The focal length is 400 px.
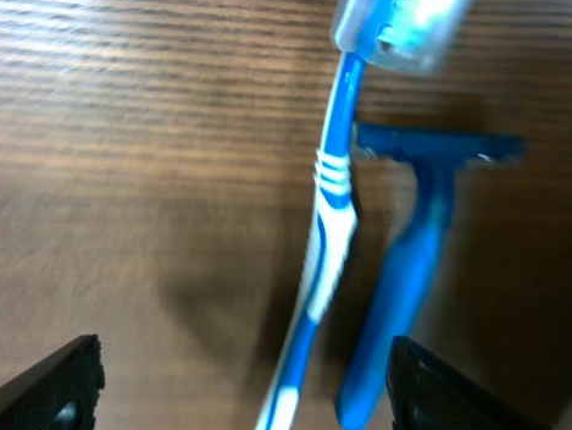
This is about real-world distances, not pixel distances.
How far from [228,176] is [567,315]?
0.13 m

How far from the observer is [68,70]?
9.4cm

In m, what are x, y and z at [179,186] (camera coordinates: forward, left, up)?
(0.111, 0.030, 0.008)

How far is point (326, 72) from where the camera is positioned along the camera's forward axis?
0.10 metres

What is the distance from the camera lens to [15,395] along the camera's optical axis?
61 millimetres

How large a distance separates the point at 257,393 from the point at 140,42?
5.05 inches

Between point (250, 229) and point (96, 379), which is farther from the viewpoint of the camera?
point (250, 229)

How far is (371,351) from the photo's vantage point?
0.420ft

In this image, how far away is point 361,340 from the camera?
0.13 meters

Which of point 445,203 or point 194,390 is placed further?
point 194,390

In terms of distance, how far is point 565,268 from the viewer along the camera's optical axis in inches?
5.38

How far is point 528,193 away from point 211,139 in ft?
0.31

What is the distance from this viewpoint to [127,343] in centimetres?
13.5

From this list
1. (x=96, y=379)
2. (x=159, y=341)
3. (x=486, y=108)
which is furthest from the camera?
(x=159, y=341)

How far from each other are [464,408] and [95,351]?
77mm

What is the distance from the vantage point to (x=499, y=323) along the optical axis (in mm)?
145

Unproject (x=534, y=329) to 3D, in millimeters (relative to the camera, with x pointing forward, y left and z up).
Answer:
(148, -87, -40)

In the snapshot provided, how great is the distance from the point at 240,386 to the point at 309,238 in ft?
0.23

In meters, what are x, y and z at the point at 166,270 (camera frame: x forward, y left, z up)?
(0.123, 0.038, -0.018)

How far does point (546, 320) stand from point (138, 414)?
156mm

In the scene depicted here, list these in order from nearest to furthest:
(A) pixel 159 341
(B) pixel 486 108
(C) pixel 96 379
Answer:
(C) pixel 96 379 < (B) pixel 486 108 < (A) pixel 159 341

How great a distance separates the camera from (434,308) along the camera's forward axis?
13.9 cm
